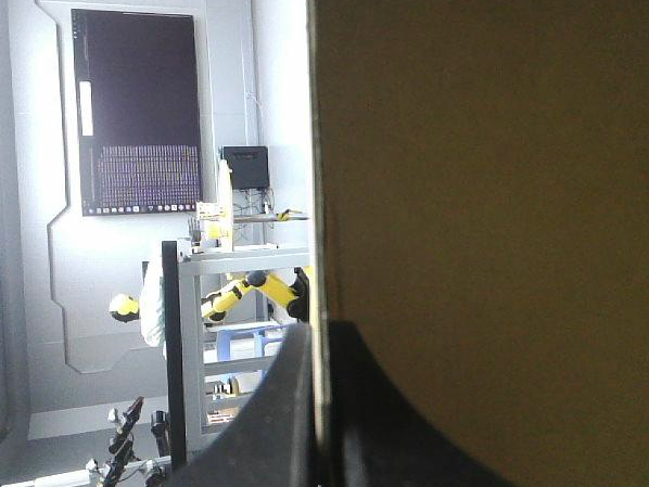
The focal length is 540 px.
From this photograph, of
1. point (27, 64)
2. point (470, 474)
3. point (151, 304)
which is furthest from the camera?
point (27, 64)

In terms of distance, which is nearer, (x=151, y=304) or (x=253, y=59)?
(x=151, y=304)

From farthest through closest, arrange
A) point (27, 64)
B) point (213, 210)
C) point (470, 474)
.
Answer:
point (27, 64), point (213, 210), point (470, 474)

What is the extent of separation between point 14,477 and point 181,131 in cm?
302.6

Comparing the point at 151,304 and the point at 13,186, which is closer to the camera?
the point at 151,304

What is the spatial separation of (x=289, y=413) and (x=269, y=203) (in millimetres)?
4712

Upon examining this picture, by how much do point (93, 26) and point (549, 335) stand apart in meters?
5.102

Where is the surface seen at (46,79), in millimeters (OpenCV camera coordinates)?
(-2300, -1358, 4400)

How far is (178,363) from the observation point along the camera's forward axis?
5.412 feet

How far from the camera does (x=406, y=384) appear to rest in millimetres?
151

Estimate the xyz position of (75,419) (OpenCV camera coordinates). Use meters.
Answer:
(-2.110, 1.488, 4.632)

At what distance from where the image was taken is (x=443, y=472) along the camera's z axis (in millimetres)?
66

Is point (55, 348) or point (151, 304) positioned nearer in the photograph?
point (151, 304)

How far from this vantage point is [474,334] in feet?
0.495

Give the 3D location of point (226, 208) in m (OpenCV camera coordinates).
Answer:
(-0.563, -0.200, 3.060)

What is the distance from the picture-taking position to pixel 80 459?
4356mm

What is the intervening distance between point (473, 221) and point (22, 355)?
16.722 ft

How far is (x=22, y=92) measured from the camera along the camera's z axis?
436.3cm

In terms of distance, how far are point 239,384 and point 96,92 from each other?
277.7 centimetres

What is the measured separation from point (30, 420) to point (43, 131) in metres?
2.406

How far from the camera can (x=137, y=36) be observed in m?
4.545

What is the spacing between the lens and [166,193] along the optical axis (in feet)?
15.300

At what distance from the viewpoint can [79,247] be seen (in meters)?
4.540
